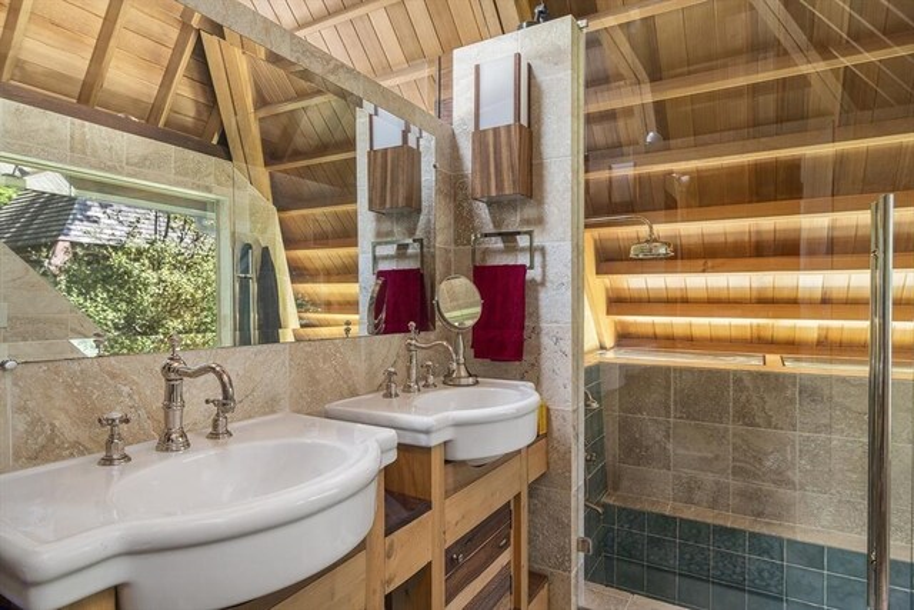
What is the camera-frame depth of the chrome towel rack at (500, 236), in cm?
204.0
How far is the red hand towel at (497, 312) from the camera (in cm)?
201.2
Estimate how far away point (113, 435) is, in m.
0.928
